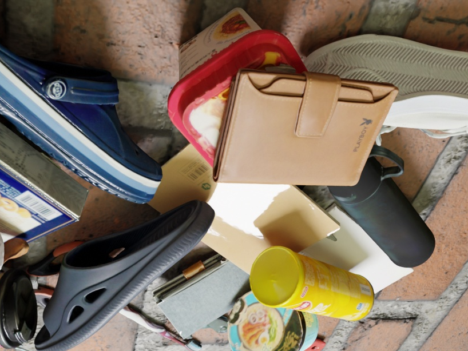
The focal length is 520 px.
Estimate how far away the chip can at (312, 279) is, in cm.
68.3
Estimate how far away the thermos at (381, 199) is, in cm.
63.6
